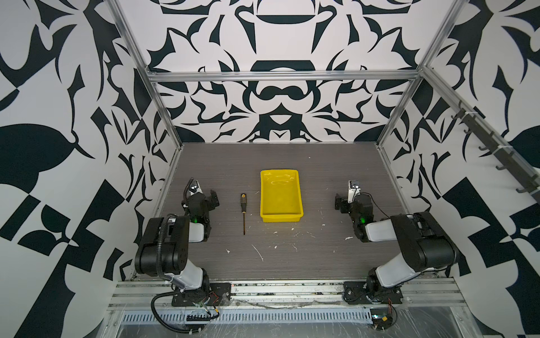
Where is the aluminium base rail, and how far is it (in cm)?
(328, 290), 76.9 cm
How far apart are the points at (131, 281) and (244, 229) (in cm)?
46.9
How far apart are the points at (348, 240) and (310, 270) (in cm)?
20.3
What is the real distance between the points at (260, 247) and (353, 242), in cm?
38.1
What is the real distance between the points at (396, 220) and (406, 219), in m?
0.022
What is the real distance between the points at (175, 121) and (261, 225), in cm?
73.6
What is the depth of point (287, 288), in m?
0.770
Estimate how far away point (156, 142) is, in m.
1.060
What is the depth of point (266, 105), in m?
1.096
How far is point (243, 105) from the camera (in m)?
1.096
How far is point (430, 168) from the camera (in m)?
0.893
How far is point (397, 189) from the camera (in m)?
1.098
